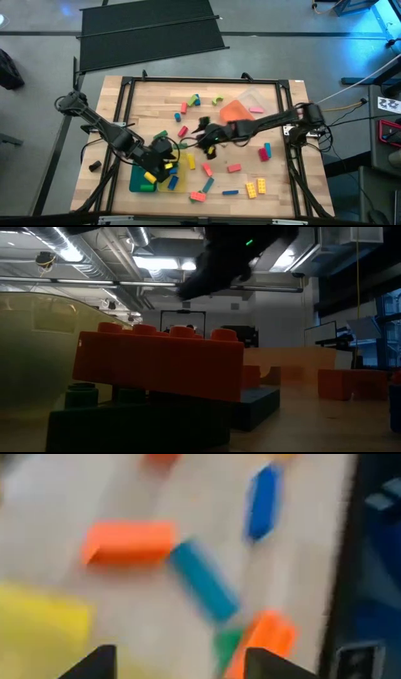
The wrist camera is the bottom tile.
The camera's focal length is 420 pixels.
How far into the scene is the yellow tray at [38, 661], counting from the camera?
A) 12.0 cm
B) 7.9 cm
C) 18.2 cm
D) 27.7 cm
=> D
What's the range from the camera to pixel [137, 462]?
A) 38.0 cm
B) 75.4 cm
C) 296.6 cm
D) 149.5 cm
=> A
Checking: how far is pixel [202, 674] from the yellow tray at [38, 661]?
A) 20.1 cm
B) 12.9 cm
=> B
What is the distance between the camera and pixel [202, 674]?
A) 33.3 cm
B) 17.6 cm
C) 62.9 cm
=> A
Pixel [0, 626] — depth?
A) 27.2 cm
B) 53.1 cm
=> A
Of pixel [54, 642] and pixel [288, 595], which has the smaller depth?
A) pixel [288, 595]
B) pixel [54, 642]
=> B
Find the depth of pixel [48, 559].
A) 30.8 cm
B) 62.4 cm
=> A
